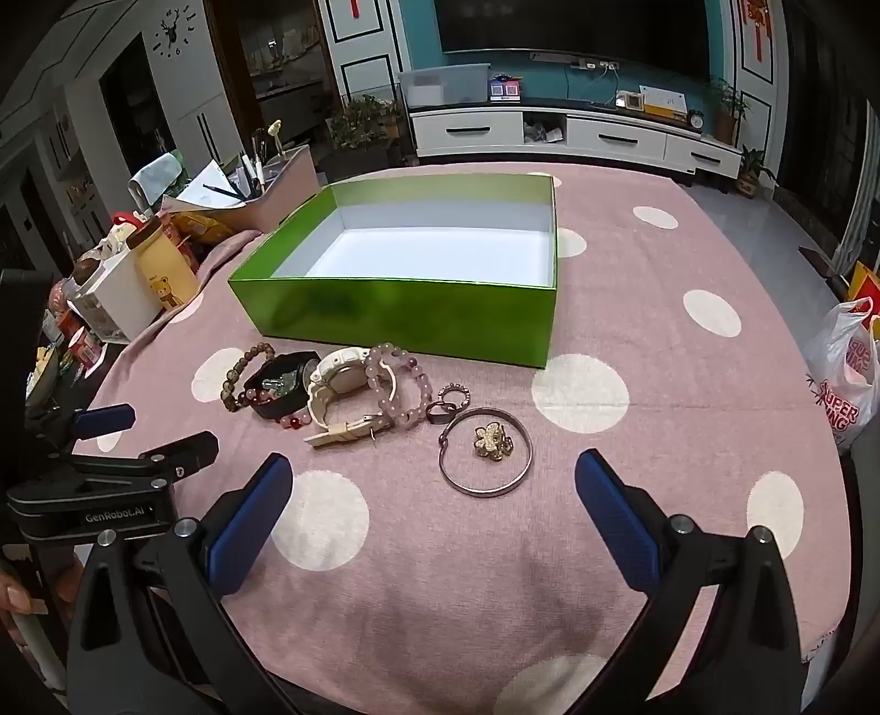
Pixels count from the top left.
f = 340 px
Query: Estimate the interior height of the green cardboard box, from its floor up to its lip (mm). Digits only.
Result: 71
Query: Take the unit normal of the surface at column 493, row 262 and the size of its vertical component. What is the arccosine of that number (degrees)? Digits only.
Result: 1
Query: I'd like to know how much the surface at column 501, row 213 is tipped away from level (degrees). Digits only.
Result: 89
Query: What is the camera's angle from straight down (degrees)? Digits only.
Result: 41
